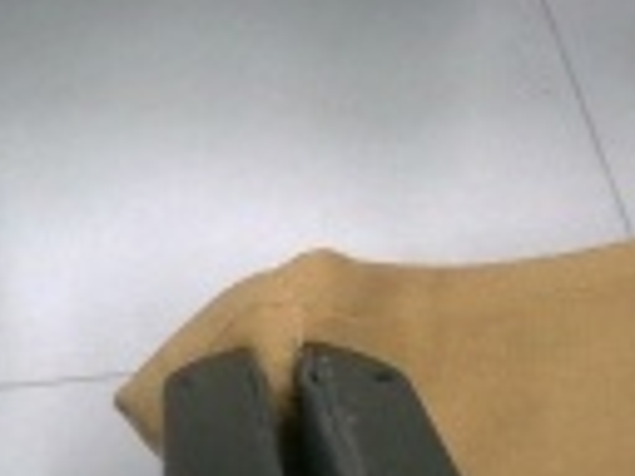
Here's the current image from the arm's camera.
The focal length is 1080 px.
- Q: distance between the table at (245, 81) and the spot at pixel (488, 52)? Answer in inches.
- 1.6 inches
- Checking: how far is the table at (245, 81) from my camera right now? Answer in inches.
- 7.2 inches
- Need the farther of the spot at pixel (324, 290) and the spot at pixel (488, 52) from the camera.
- the spot at pixel (488, 52)
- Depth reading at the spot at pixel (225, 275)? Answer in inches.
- 6.3 inches
